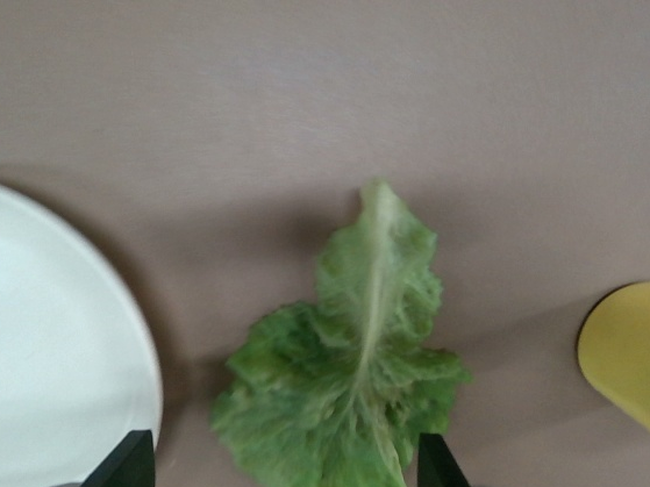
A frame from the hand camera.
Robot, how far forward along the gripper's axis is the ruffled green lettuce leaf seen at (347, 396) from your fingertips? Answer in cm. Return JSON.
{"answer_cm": 5.4}
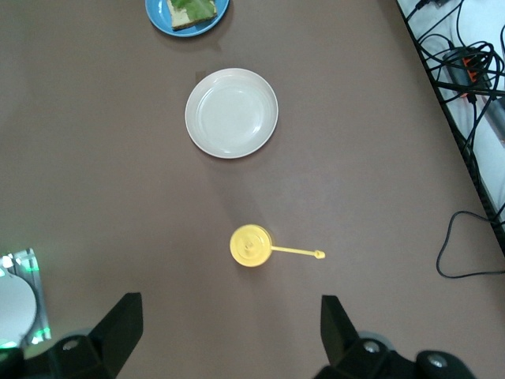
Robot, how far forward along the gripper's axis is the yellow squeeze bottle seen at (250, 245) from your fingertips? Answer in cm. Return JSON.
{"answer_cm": 28.0}
